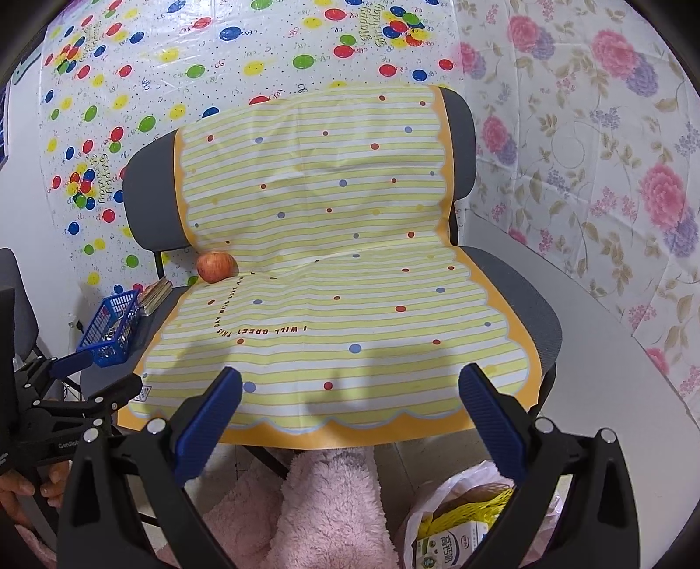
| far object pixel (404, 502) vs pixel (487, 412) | Pixel (404, 502). |
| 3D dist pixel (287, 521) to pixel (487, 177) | 0.897 metres. |
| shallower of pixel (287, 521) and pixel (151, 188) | Pixel (287, 521). |
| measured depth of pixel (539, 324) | 0.301 metres. |
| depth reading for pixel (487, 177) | 0.661 metres. |
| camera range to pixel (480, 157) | 0.660 metres. |
